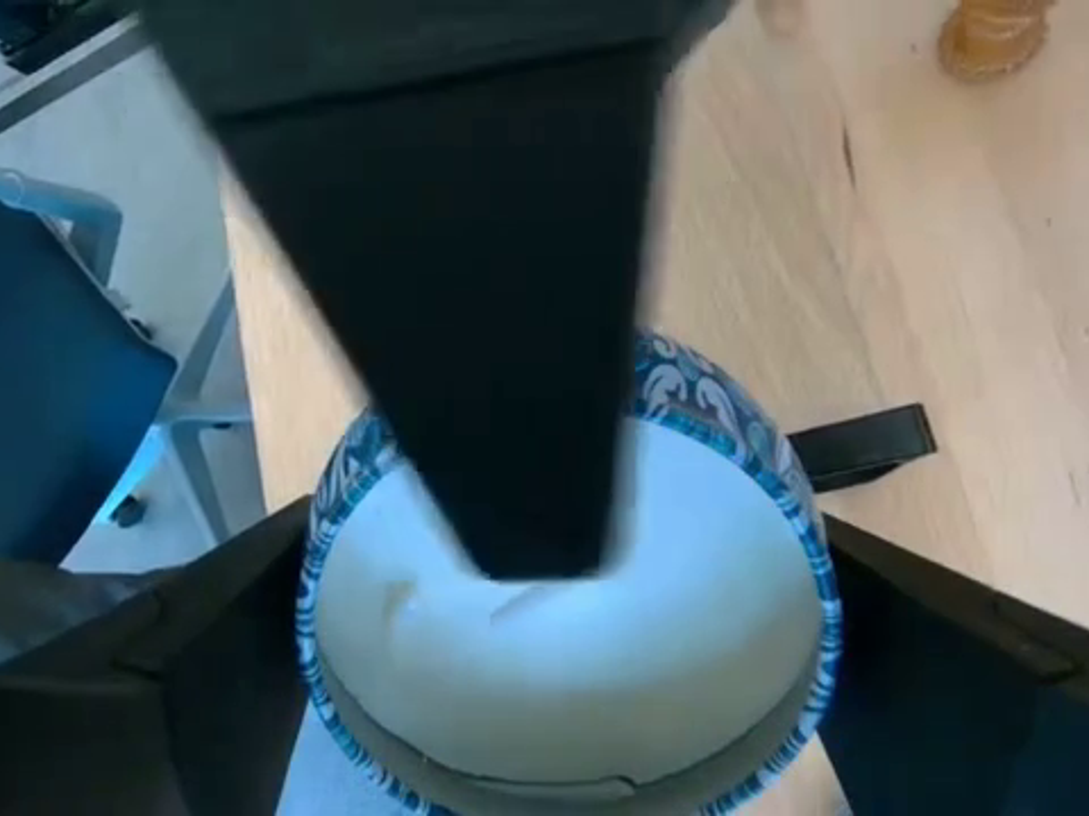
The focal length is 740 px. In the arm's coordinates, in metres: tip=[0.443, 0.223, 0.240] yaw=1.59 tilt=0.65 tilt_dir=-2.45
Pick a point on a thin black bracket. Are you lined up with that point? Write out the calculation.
Thin black bracket: pixel (856, 449)
Going straight down, the gripper lands at: (557, 530)
Error right in the image ~ 0.042 m
Error up in the image ~ 0.015 m
Image right, in the arm's axes = (cos(yaw), sin(yaw)) = (cos(1.59), sin(1.59)) = (-0.019, 1.000)
Image up, in the arm's axes = (-sin(yaw), cos(yaw)) = (-1.000, -0.019)
Move = error right * image right + error up * image up = 0.042 * (-0.019, 1.000) + 0.015 * (-1.000, -0.019) = (-0.016, 0.042) m
New position = tip + move = (0.443, 0.223) + (-0.016, 0.042) = (0.427, 0.265) m
Length of the move = sqrt((-0.016)**2 + 0.042**2) = 0.045 m
Lined up (within 0.02 m)? 0.045 >= 0.02, so no
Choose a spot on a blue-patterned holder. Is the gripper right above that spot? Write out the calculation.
Blue-patterned holder: pixel (688, 400)
Going straight down, the gripper lands at: (557, 530)
Error right in the image ~ 0.024 m
Error up in the image ~ 0.015 m
Image right, in the arm's axes = (cos(yaw), sin(yaw)) = (cos(1.59), sin(1.59)) = (-0.019, 1.000)
Image up, in the arm's axes = (-sin(yaw), cos(yaw)) = (-1.000, -0.019)
Move = error right * image right + error up * image up = 0.024 * (-0.019, 1.000) + 0.015 * (-1.000, -0.019) = (-0.015, 0.024) m
New position = tip + move = (0.443, 0.223) + (-0.015, 0.024) = (0.428, 0.247) m
Length of the move = sqrt((-0.015)**2 + 0.024**2) = 0.028 m
Lined up (within 0.02 m)? 0.028 >= 0.02, so no
